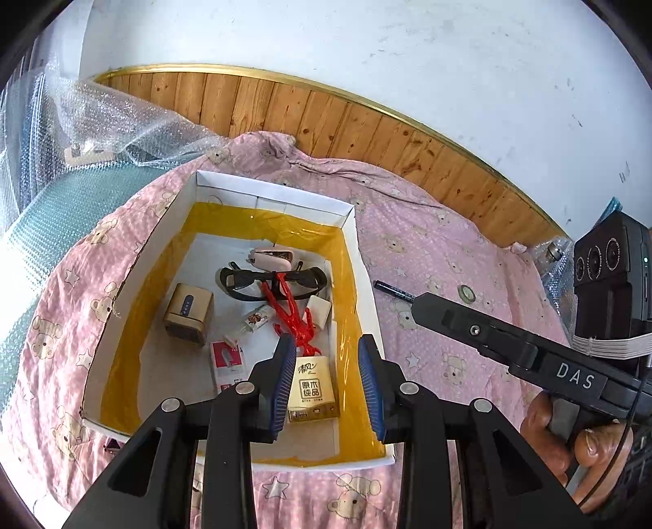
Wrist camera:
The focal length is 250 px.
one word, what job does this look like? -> Packing
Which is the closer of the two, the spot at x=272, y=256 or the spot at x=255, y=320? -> the spot at x=255, y=320
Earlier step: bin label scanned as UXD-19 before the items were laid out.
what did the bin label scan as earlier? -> The bin label scanned as UXD-19.
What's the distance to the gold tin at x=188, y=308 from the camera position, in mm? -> about 238 mm
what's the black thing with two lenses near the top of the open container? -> It looks like a pair of black-framed glasses.
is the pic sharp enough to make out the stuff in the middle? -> Yes, the items in the middle are reasonably sharp and evenly lit.
